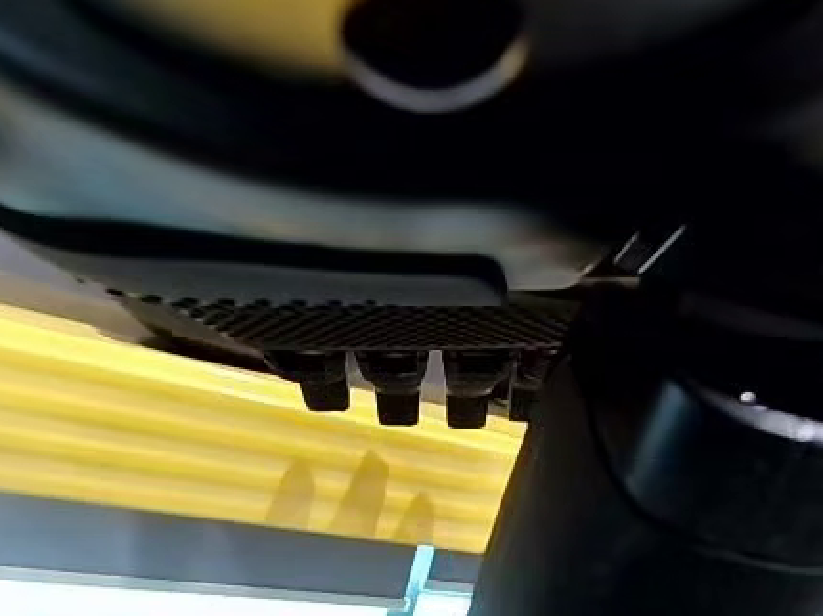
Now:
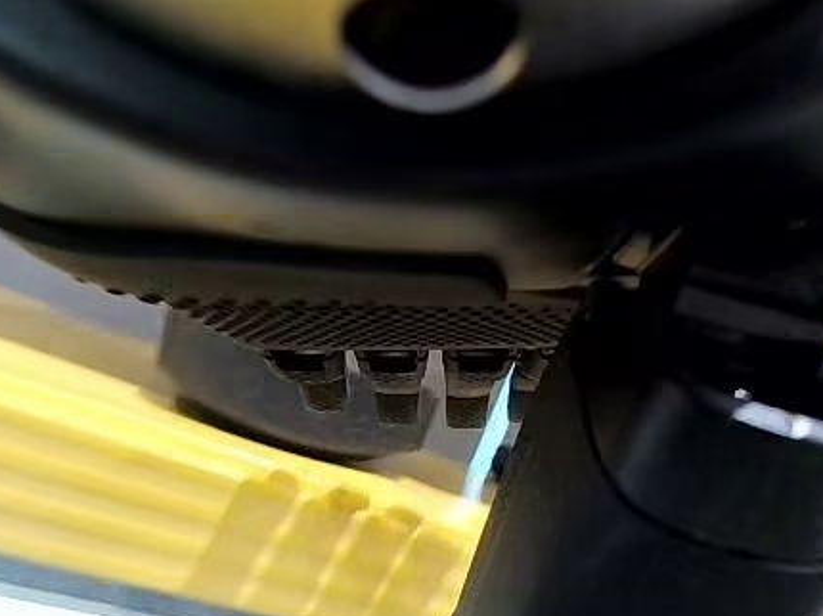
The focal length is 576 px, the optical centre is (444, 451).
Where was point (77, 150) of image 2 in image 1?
on the gripper
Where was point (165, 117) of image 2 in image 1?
on the gripper
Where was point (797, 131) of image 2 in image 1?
on the gripper
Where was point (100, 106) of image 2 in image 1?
on the gripper
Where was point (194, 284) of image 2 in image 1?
on the gripper
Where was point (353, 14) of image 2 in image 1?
on the gripper
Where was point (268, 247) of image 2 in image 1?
on the gripper
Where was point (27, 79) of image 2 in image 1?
on the gripper
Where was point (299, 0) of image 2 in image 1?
on the gripper
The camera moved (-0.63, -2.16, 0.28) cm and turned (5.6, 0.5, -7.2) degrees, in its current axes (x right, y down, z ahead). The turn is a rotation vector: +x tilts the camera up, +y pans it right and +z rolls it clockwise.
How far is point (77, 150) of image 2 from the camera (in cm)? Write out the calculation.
Same point in image 1: it moves with the camera, so can't triangulate
Depth by eye ≈ 4.8 cm
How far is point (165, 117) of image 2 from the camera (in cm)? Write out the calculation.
Same point in image 1: it moves with the camera, so can't triangulate
Depth by eye ≈ 4.5 cm
